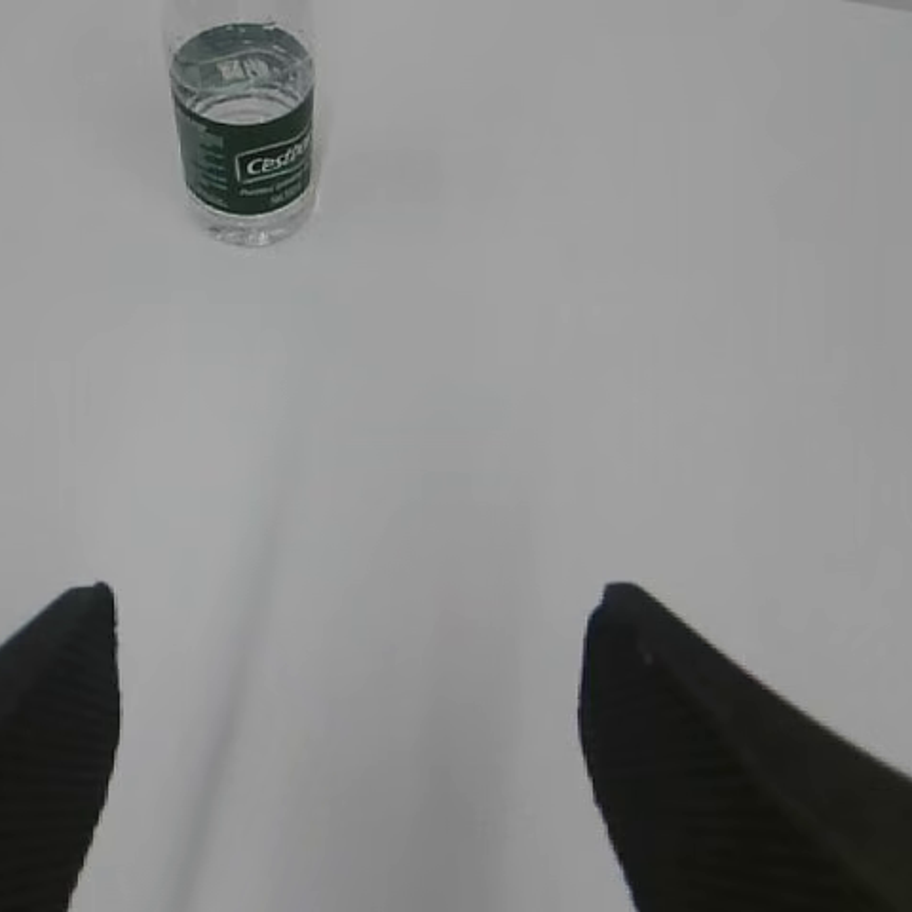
To line the gripper up with the bottle, it should move 1.5 inches to the left and 0.8 inches up.
The forward offset of the bottle from the gripper's fingertips along the approach axis is 11.9 inches.
